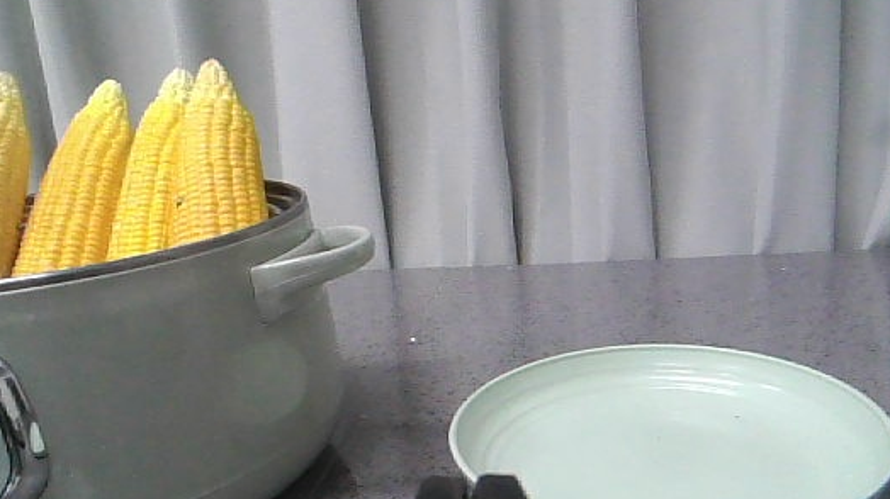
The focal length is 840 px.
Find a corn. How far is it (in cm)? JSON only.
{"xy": [67, 235], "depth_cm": 43.7}
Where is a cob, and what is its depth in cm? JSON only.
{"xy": [221, 180], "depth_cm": 41.5}
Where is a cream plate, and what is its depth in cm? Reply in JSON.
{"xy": [654, 455], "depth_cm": 40.6}
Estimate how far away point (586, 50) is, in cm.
73.5
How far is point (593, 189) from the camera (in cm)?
77.0
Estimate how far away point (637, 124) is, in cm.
73.7
